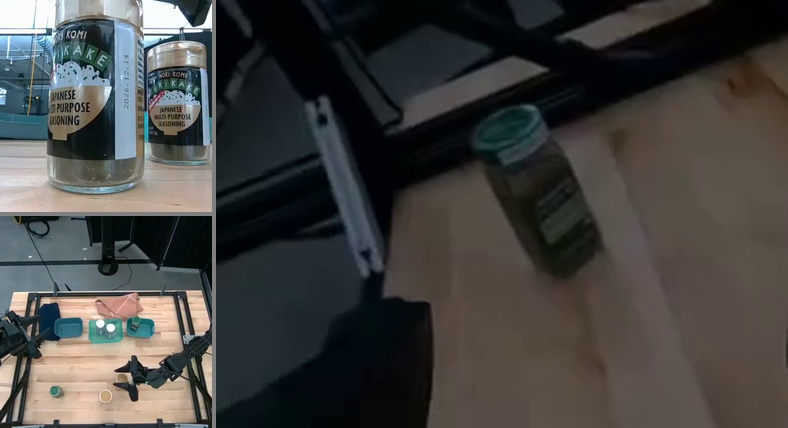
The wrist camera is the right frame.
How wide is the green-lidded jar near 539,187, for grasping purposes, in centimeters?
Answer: Approx. 4.7 centimeters.
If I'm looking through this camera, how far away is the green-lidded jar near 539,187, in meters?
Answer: Approx. 0.392 meters.
